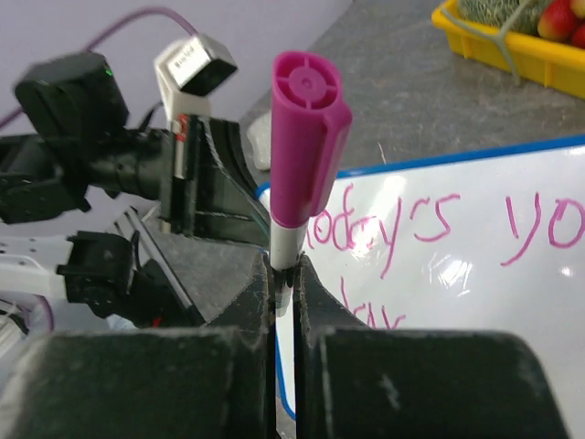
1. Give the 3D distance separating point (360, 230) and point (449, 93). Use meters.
approx. 0.324 metres
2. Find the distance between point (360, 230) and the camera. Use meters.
approx. 0.256 metres
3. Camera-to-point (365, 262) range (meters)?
approx. 0.258 metres
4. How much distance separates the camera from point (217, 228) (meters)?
approx. 0.300 metres
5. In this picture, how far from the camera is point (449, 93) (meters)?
approx. 0.474 metres
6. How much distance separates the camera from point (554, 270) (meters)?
approx. 0.202 metres
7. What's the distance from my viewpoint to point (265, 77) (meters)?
approx. 0.802 metres
